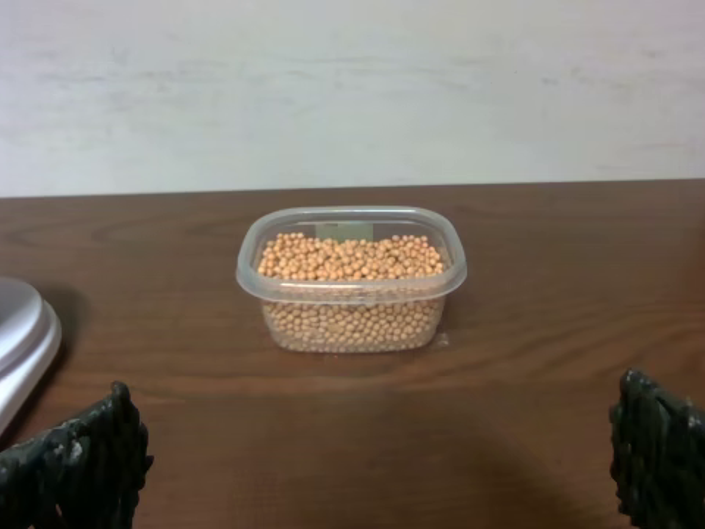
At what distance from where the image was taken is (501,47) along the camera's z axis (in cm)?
53.8

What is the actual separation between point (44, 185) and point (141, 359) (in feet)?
1.20

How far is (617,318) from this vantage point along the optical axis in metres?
0.38

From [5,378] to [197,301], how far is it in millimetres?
144

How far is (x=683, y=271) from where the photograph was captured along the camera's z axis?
1.408 feet

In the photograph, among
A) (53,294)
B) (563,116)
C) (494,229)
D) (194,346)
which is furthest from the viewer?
(563,116)

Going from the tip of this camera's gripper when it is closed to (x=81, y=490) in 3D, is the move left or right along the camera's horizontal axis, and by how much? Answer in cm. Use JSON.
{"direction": "left", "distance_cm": 4.8}

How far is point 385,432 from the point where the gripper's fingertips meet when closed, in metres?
0.21

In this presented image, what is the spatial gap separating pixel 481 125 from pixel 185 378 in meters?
0.45

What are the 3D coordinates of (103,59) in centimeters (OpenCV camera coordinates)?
(-27.0, -22.3, 52.3)

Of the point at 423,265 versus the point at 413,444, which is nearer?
the point at 413,444

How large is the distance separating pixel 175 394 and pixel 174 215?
0.966 feet

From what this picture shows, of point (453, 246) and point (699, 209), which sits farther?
point (699, 209)

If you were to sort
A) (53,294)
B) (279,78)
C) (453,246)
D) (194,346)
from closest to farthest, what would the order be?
(453,246) → (194,346) → (53,294) → (279,78)

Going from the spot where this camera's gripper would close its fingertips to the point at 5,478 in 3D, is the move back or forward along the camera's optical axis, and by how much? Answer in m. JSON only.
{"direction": "back", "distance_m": 0.027}

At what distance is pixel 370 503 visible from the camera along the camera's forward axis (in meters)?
0.25

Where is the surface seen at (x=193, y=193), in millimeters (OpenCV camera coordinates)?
(-203, -91, 615)

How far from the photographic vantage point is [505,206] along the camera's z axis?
0.56 meters

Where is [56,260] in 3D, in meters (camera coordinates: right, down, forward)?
(-0.296, -0.004, 0.484)

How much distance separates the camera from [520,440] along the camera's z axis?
0.28 metres

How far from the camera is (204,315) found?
0.40 metres

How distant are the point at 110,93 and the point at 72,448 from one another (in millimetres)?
560

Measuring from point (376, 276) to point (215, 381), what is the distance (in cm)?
13.4

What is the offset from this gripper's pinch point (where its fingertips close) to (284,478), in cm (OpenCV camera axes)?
(-4.1, 8.5, 17.3)

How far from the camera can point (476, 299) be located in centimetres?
40.5

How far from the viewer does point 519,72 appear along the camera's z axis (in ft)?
1.82

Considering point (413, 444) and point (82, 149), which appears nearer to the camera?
point (413, 444)
